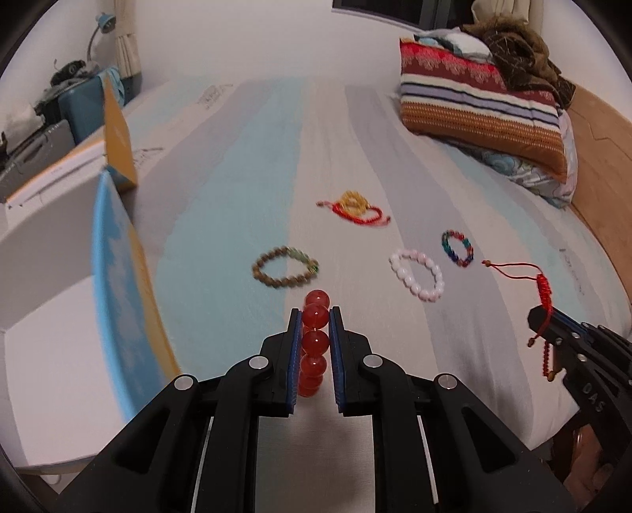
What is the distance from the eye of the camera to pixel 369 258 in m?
0.280

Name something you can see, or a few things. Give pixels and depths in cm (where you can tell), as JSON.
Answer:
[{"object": "yellow-and-red cord bracelet", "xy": [356, 209]}, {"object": "multicoloured bead bracelet", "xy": [458, 248]}, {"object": "red bead bracelet", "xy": [315, 335]}, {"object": "brown wooden bead bracelet", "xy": [285, 268]}, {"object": "striped pillow", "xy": [482, 107], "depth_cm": 53.1}, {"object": "blue-and-yellow open box", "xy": [117, 283]}]

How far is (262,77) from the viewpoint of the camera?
87.3 centimetres

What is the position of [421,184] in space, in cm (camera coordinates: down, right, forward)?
(-14.9, 21.2, 43.4)

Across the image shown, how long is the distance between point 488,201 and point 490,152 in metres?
0.369

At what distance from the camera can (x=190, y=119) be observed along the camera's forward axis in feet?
1.929

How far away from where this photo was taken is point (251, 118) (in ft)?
1.946

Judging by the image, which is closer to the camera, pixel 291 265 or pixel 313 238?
pixel 291 265

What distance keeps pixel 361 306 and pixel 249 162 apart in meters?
0.329

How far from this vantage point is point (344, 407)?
0.204ft

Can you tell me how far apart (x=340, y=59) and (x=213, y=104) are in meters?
0.616

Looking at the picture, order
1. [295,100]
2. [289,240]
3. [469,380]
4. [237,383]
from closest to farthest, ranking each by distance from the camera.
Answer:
[237,383] < [469,380] < [289,240] < [295,100]

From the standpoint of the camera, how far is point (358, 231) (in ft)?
1.013

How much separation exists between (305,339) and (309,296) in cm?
2.7

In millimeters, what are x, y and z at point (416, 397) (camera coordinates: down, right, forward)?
(42, 31, 61)

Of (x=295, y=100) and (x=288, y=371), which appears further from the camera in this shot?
(x=295, y=100)

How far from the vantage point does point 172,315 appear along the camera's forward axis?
0.672 ft

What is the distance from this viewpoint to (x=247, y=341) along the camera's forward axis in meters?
0.202
